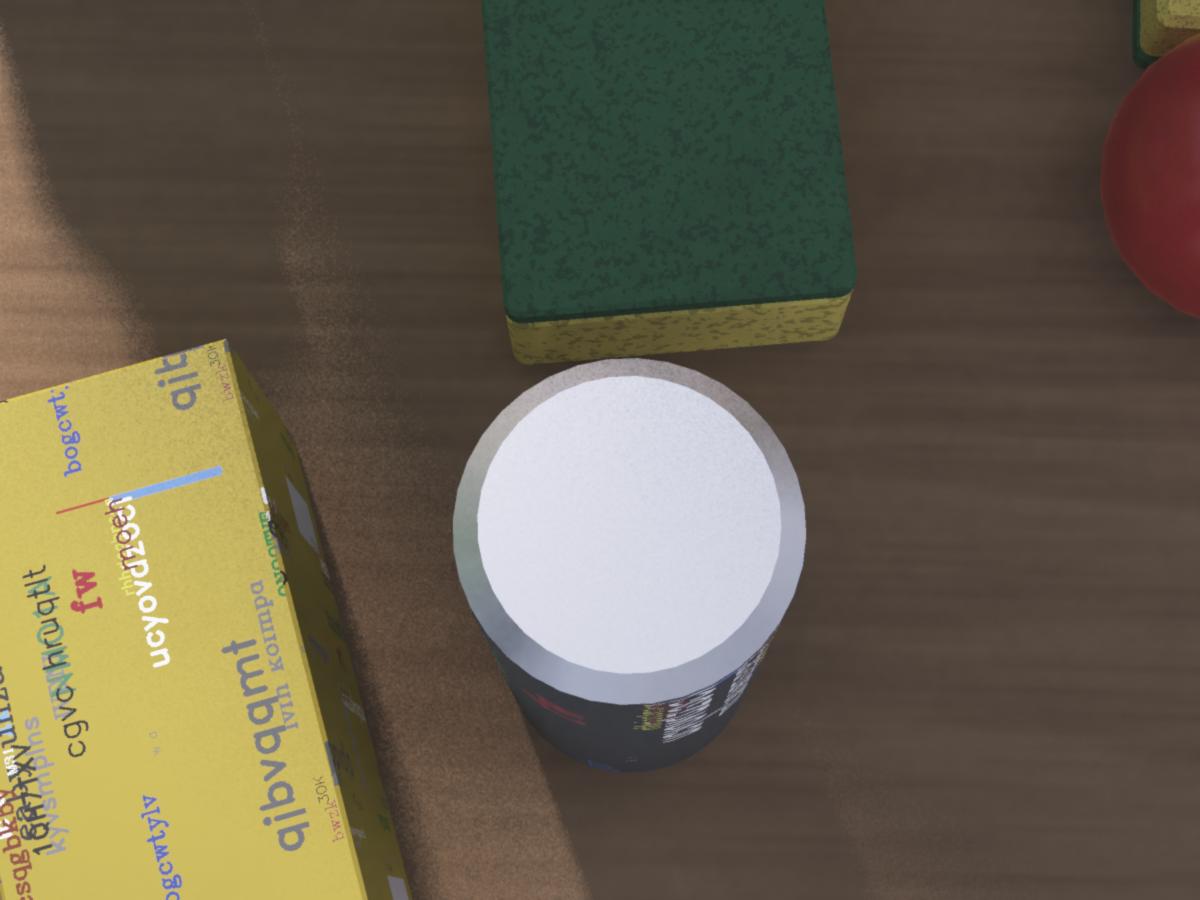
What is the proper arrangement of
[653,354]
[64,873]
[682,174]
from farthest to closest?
[653,354], [682,174], [64,873]

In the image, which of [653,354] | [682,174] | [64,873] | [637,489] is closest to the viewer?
[637,489]

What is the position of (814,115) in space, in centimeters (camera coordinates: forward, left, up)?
(40.4, -4.5, 7.0)

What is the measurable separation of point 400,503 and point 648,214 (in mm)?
85

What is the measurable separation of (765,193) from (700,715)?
0.127 meters

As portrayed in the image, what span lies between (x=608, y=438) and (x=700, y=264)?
117 mm

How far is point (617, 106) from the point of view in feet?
1.328

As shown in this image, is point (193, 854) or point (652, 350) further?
point (652, 350)

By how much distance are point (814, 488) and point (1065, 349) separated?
0.065m

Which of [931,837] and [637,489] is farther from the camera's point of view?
[931,837]

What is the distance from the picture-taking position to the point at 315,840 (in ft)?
1.089

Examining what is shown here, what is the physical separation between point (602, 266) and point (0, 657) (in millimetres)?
142

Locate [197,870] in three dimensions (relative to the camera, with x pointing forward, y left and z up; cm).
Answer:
(33.1, 6.9, -7.2)

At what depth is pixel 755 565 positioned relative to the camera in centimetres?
28.2

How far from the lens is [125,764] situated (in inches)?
13.21

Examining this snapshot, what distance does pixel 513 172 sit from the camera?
40.2 cm

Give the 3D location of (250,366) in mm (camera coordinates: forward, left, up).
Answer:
(431, 78, 19)

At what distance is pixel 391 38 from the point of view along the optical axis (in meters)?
0.450

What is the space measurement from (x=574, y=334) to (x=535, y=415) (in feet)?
0.402

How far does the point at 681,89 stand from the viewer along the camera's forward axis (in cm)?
40.6

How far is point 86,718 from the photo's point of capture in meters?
0.338

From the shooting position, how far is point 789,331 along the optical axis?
420mm

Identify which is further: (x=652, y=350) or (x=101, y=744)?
(x=652, y=350)
